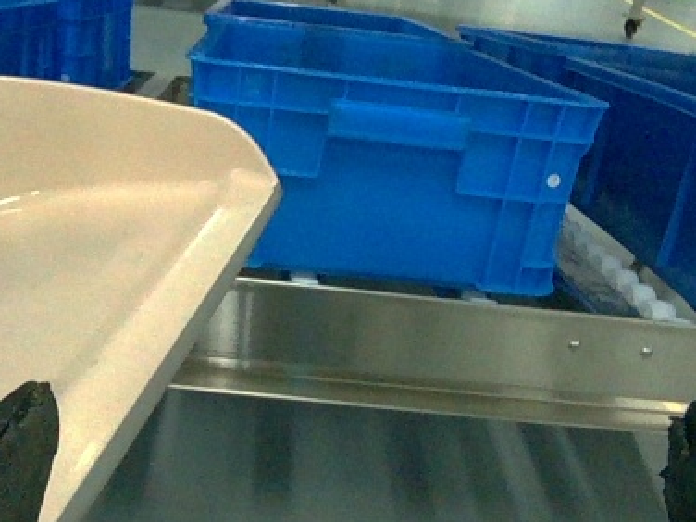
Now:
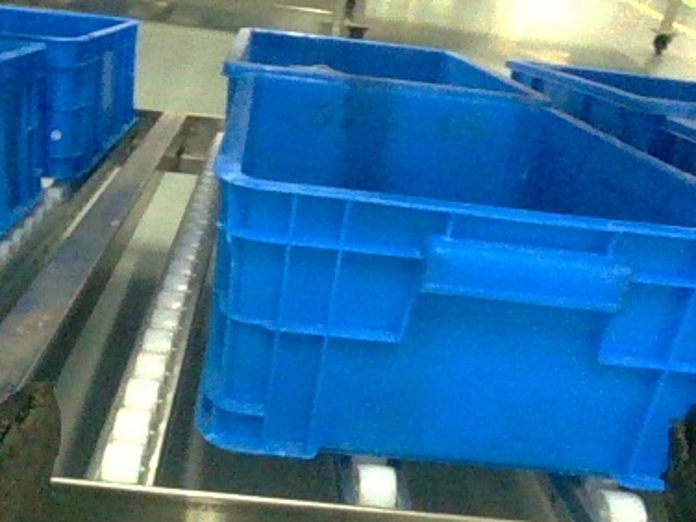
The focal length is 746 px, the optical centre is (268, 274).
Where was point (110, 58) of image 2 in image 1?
[109, 19]
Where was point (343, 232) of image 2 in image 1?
[273, 95]
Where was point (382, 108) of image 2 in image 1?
[333, 50]
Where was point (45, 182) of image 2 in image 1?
hidden
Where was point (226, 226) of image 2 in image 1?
[194, 94]
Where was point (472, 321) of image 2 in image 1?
[367, 161]
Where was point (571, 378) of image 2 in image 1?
[439, 207]
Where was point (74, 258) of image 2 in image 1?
hidden
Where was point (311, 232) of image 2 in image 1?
[252, 95]
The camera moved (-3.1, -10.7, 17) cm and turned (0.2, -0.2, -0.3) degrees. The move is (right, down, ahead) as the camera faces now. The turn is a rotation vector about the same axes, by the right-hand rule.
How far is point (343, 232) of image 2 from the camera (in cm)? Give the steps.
Match in image 1: (273, 95)
Lens distortion: small
With the camera's turn undone = (273, 95) rotated by (-0.2, 0.2, 0.3) degrees = (277, 98)
Disparity in y = 98 - 232 = -134 px
Pixels from centre = 98 - 274 = -176 px
Depth = (focal length · move down - pixels from centre · move ahead) / disparity = (746 · (-10.7) - (-176) · 17) / (-134) = (-7982.2 - (-2992)) / (-134) = -4990.2 / (-134) = 37.2 cm
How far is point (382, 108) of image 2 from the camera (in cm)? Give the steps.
Match in image 1: (333, 50)
Lens distortion: small
With the camera's turn undone = (333, 50) rotated by (-0.2, 0.2, 0.3) degrees = (337, 53)
Disparity in y = 53 - 108 = -55 px
Pixels from centre = 53 - 274 = -221 px
Depth = (focal length · move down - pixels from centre · move ahead) / disparity = (746 · (-10.7) - (-221) · 17) / (-55) = (-7982.2 - (-3757)) / (-55) = -4225.2 / (-55) = 76.8 cm
